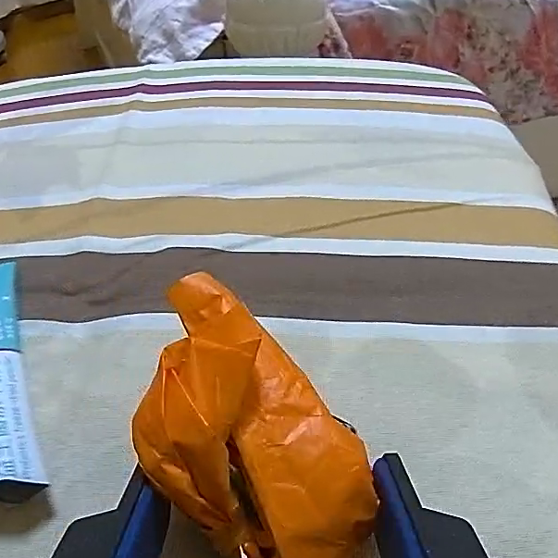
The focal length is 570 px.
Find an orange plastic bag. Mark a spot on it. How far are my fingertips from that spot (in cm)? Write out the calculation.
Where the fingertips would meet: at (277, 486), depth ≈ 12.9 cm
Orange plastic bag: at (236, 435), depth ≈ 10.3 cm
Ahead = object depth − fingertip depth = 10.3 − 12.9 = -2.6 cm
Right of the fingertips ≈ -0.8 cm
Down from the fingertips ≈ -1.7 cm
Distance = √(ahead² + right² + down²) = √((-2.6)² + (-0.8)² + (-1.7)²) = 3.2 cm
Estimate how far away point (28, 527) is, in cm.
12.4
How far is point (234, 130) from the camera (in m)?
0.242
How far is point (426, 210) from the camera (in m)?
0.202
